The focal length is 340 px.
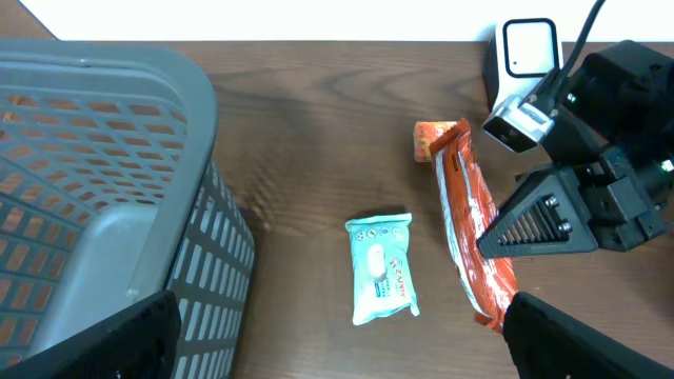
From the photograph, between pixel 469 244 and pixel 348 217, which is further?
pixel 348 217

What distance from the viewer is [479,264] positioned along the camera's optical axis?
270mm

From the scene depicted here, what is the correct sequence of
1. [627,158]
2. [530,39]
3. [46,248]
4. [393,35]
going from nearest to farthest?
1. [627,158]
2. [46,248]
3. [530,39]
4. [393,35]

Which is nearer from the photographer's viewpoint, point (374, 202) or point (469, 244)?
point (469, 244)

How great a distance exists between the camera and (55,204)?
395 mm

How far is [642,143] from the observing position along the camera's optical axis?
0.815ft

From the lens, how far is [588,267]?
422 millimetres

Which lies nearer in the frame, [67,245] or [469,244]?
[469,244]

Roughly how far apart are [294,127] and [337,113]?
71 millimetres

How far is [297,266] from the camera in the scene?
0.445 m

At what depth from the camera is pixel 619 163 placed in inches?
8.88

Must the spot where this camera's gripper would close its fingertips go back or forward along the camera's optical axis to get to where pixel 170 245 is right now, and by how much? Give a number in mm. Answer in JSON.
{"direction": "forward", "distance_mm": 75}

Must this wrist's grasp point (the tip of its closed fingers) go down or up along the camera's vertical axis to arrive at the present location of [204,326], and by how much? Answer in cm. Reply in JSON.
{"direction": "down", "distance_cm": 8.0}

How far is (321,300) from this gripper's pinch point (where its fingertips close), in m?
0.347

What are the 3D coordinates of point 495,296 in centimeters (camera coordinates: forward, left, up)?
(26.6, -12.2, -8.3)

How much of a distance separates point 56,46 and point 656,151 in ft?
1.406

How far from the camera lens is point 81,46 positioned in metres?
0.228

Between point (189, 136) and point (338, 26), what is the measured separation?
462mm

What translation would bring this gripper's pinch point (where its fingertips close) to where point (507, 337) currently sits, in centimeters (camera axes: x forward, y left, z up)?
(0.1, -4.9, -0.8)

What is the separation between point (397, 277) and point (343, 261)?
0.258 feet

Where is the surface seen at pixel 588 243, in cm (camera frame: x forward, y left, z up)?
(24.5, -18.0, -3.8)

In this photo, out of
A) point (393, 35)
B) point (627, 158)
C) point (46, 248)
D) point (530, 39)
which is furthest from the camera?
point (393, 35)

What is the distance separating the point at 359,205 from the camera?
473 millimetres

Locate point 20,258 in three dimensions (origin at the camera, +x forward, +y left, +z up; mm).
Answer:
(369, 347, -73)

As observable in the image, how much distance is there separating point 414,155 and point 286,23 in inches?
12.40

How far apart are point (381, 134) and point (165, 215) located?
0.387 metres

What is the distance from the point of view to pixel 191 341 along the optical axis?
25.9 centimetres
